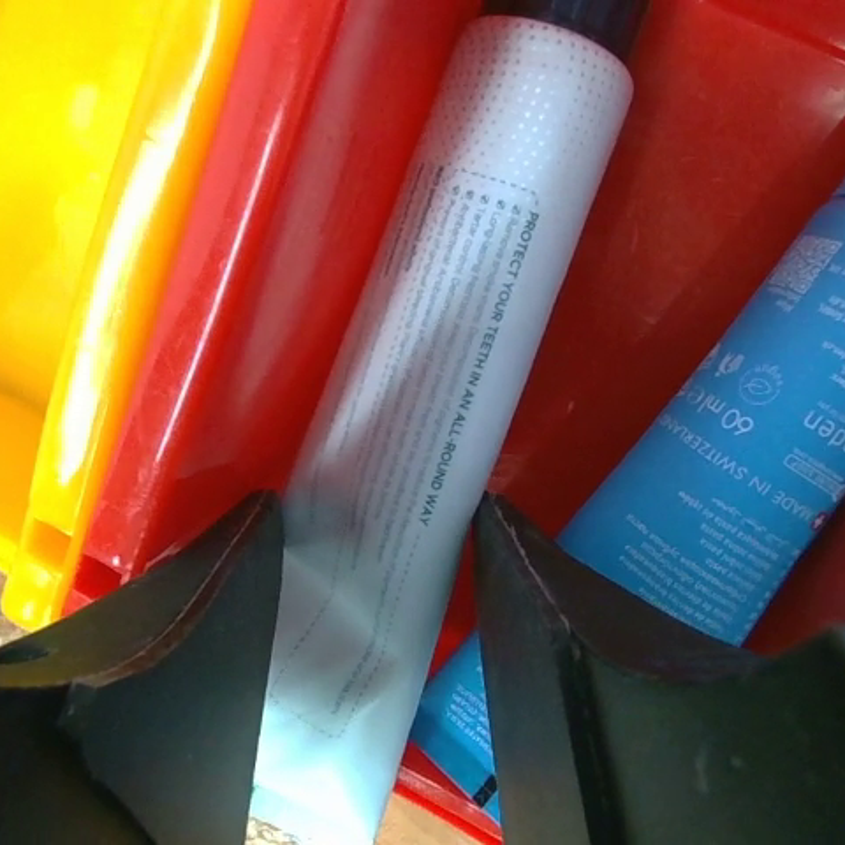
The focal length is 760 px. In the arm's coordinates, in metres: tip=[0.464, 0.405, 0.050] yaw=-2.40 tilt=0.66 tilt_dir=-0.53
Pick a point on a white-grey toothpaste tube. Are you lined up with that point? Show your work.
White-grey toothpaste tube: pixel (409, 426)
Where the gripper would land if lowered straight down: (347, 509)
Error right in the picture ≈ 0.016 m
Error up in the picture ≈ 0.023 m
Picture right, in the arm's axes = (cos(yaw), sin(yaw)) = (cos(-2.40), sin(-2.40)) = (-0.737, -0.675)
Picture up, in the arm's axes = (-sin(yaw), cos(yaw)) = (0.675, -0.737)
Move = error right × picture right + error up × picture up = 0.016 × (-0.737, -0.675) + 0.023 × (0.675, -0.737) = (0.004, -0.028) m
Goal = tip + move = (0.464, 0.405) + (0.004, -0.028) = (0.468, 0.377) m
Length of the move = √(0.004² + (-0.028)²) = 0.028 m
Lined up (within 0.02 m)? 0.028 ≥ 0.02, so no
